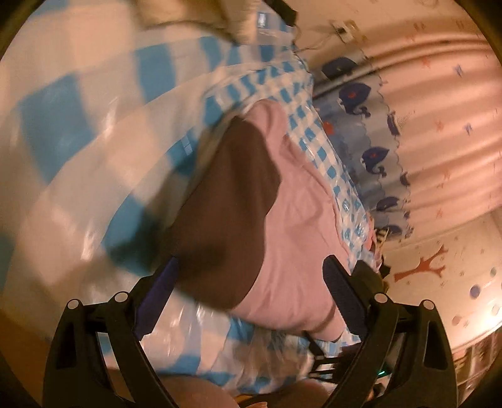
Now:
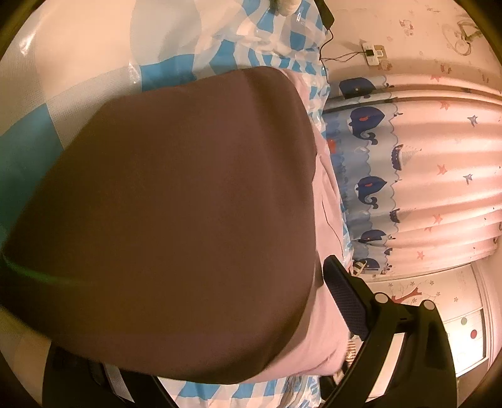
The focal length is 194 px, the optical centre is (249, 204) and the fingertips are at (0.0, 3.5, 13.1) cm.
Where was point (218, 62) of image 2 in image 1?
[209, 119]
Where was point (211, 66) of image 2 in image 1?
[205, 126]
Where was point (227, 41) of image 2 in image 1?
[209, 98]
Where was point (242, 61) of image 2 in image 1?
[224, 104]
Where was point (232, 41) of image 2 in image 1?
[213, 94]
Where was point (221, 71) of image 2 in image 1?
[213, 124]
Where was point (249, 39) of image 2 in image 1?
[224, 82]
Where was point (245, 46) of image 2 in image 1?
[224, 87]
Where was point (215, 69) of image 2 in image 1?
[208, 126]
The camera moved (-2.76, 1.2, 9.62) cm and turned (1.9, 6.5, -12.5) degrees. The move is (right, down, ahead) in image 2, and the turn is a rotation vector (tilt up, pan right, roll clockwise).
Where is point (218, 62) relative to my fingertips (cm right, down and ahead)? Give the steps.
Match in image 1: (209, 119)
Lens distortion: too large to triangulate
Depth ≈ 14.6 cm
Right of the camera ≈ -3.0 cm
Down from the camera ≈ -13.5 cm
From the fingertips = (right, down, depth) - fingertips = (-3.0, -13.5, 14.6) - (0.0, 3.5, 13.1) = (-3.0, -17.0, 1.5) cm
Between the fingers? no
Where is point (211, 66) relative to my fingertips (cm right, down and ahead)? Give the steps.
Match in image 1: (205, 126)
Lens distortion: too large to triangulate
Depth ≈ 13.7 cm
Right of the camera ≈ -3.4 cm
Down from the camera ≈ -12.2 cm
From the fingertips = (right, down, depth) - fingertips = (-3.4, -12.2, 13.7) - (0.0, 3.5, 13.1) = (-3.4, -15.7, 0.6) cm
Between the fingers? no
